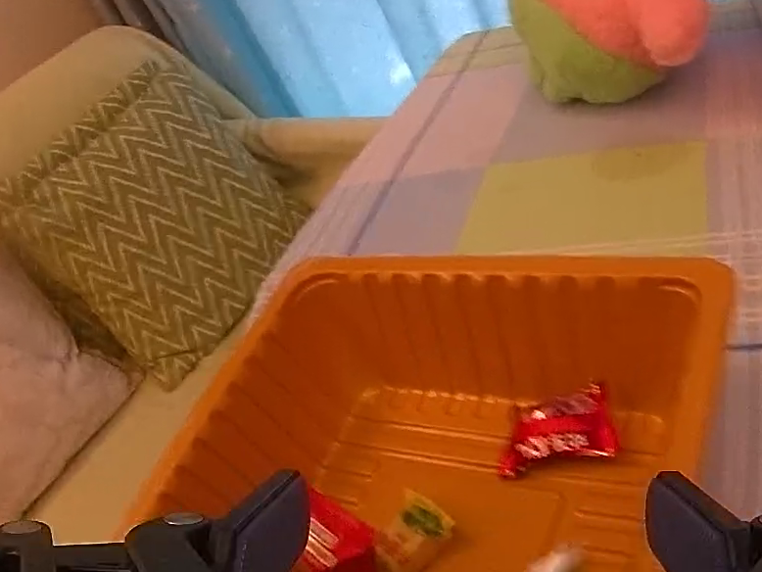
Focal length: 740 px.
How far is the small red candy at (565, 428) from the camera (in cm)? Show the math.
Actual size ~ 4.2 cm
Edges: (510, 440), (609, 419)
Apparent size = sqrt((609 - 510)**2 + (440 - 419)**2) = 101 px
Distance = focal length * actual size / apparent size = 740 * 4.2 / 101 = 30.8 cm
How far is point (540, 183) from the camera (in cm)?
46.7
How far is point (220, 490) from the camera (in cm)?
29.9
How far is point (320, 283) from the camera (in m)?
0.351
